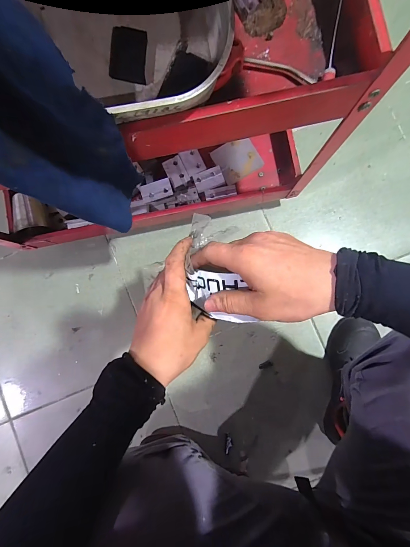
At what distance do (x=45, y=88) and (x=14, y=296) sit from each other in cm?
70.1

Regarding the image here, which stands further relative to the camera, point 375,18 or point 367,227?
point 367,227

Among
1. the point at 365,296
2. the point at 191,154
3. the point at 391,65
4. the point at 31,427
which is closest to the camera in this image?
the point at 365,296

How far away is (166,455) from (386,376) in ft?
0.835

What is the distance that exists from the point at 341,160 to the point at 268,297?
0.627 m

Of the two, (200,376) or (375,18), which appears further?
(200,376)

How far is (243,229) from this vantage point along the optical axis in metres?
0.688

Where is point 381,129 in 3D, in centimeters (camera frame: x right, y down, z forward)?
(45.5, -37.1, 69.0)

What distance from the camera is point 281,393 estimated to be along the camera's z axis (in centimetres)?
66.0

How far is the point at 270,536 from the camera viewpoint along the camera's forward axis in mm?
341

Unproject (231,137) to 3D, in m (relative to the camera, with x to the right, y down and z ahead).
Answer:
(0.032, -0.161, 0.319)

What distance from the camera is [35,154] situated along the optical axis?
0.824 ft

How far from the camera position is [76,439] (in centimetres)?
26.9

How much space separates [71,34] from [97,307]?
1.821ft

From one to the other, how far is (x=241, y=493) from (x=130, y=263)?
1.731 ft

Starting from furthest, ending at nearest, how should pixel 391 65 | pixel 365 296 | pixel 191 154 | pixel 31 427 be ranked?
pixel 31 427
pixel 191 154
pixel 391 65
pixel 365 296

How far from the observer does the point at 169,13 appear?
0.303m

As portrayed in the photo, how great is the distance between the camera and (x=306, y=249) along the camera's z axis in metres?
0.238

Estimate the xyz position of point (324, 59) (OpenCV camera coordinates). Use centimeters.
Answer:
(15.1, -27.2, 34.0)

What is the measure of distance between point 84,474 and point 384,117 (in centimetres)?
93.7

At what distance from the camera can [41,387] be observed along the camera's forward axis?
2.313ft

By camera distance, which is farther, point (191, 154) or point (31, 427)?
point (31, 427)

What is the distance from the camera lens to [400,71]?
0.271 meters
